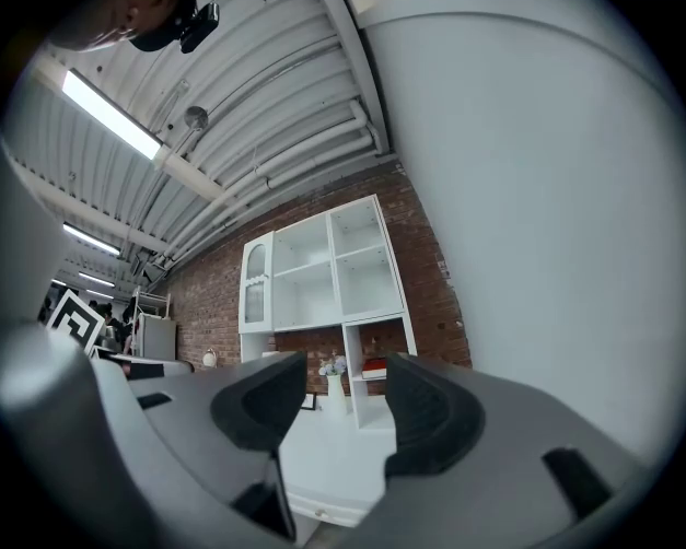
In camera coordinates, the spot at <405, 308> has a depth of 656 millimeters.
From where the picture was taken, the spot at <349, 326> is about 777 millimeters away.
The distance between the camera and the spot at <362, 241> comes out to 1087 millimeters.
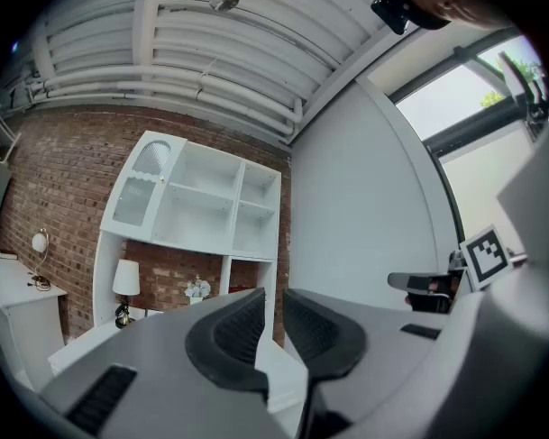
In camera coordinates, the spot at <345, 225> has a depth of 821 millimeters.
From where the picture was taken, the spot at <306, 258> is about 1047 millimeters away.
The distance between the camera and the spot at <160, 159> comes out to 611 millimeters.
